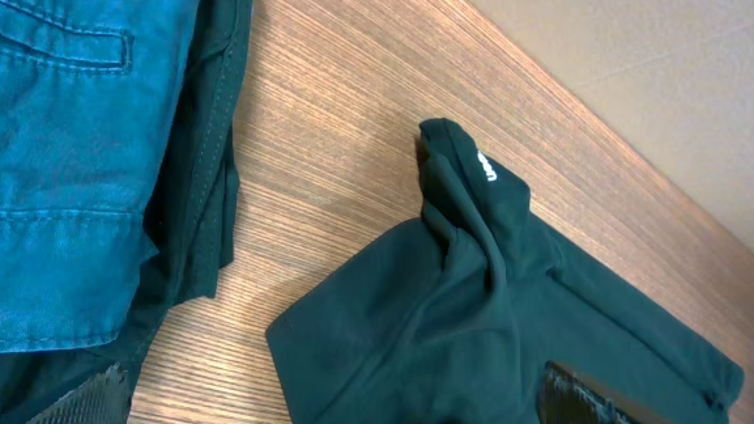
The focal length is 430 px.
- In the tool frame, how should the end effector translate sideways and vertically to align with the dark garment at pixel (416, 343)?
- You'd move 50 millimetres to the right and 107 millimetres down.
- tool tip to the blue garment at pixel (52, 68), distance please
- My estimate: 132 millimetres.
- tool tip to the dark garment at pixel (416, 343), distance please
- My estimate: 180 millimetres.
